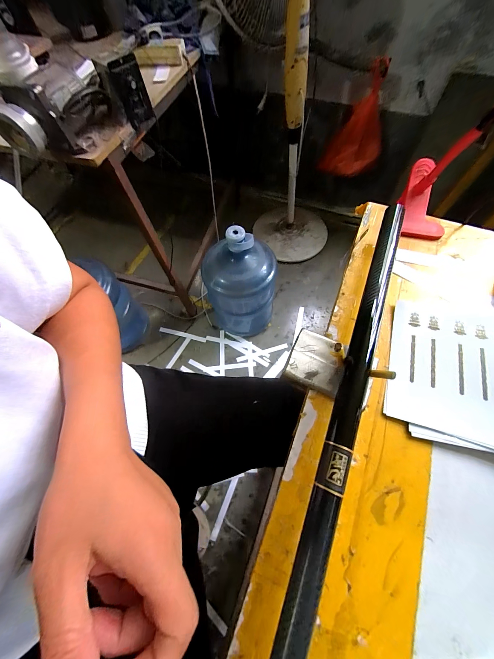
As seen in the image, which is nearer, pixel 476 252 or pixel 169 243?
pixel 476 252

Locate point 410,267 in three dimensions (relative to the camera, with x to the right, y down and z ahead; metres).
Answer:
(0.202, -0.076, 0.292)

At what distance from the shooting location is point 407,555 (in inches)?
7.02

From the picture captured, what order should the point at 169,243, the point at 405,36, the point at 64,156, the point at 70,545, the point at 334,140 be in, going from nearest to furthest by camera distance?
the point at 70,545 < the point at 64,156 < the point at 405,36 < the point at 334,140 < the point at 169,243

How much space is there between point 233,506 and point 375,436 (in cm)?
77.5

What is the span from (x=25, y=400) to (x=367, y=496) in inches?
11.30

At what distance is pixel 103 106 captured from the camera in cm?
54.6

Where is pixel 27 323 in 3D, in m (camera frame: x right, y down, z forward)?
(-0.178, -0.005, 0.192)

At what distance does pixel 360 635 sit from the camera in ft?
0.529

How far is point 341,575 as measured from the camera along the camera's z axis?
0.175m

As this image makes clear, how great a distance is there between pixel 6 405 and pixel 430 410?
0.350 metres

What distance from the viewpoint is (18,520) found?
0.630 ft

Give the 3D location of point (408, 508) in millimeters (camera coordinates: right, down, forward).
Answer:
(130, 144, 190)

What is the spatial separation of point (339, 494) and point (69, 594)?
15.9 cm

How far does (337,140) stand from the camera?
100.2cm

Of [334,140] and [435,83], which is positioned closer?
[435,83]

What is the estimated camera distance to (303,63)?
2.246ft

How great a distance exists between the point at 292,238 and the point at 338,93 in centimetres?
54.5

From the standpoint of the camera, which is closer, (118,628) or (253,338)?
(118,628)

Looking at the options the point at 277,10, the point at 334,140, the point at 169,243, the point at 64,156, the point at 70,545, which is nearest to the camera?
the point at 70,545

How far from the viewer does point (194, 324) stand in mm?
1068

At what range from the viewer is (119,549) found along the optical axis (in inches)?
5.00

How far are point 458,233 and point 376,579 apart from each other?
1.261 feet
